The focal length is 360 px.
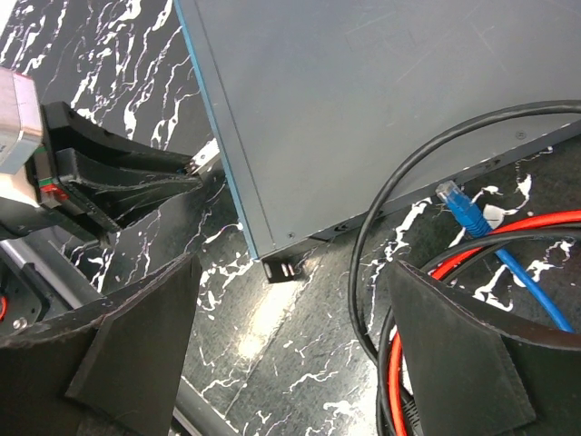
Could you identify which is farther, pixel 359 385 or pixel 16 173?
pixel 359 385

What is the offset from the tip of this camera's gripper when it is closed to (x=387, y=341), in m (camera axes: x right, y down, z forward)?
(0.065, 0.061, 0.090)

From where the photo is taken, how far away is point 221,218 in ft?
1.08

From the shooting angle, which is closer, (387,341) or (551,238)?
(551,238)

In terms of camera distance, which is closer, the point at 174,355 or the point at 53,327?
the point at 53,327

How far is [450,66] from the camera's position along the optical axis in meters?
0.22

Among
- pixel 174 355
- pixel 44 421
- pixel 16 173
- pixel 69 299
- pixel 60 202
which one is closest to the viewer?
pixel 44 421

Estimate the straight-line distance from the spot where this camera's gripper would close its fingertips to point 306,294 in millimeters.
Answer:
146

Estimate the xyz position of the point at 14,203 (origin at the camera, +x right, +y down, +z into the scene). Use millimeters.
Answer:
(-179, -12, 225)

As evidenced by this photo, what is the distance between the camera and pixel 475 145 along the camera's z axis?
0.21m

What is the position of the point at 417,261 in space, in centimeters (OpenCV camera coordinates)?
(9.0, 2.9, 25.9)

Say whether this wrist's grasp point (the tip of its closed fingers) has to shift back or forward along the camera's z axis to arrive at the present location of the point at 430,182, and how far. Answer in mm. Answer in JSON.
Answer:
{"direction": "forward", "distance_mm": 71}

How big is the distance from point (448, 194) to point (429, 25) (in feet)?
0.37

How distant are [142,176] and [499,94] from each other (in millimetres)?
250

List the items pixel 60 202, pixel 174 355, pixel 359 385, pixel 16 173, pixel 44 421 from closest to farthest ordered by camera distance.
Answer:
pixel 44 421, pixel 174 355, pixel 16 173, pixel 60 202, pixel 359 385

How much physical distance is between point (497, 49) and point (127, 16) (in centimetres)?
39.9

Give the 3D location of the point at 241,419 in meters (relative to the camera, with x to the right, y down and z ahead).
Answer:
(-0.045, 0.167, 0.298)

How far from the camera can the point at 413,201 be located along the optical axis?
25.0 cm

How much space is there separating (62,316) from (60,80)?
48.1 centimetres

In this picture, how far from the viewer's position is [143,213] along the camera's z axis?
304 mm

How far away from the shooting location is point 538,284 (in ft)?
0.75

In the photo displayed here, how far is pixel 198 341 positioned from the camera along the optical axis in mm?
324

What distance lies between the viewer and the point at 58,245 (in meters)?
0.41

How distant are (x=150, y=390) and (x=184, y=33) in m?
0.31

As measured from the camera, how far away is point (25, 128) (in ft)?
0.55

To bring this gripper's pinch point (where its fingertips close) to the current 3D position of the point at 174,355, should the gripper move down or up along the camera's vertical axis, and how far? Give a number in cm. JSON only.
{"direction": "down", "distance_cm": 2.5}

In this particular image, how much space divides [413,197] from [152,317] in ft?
0.62
